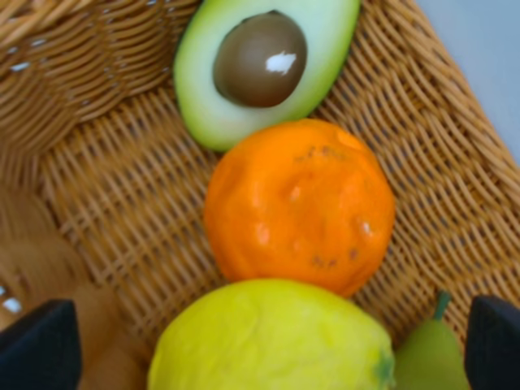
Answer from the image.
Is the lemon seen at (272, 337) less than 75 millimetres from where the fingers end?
Yes
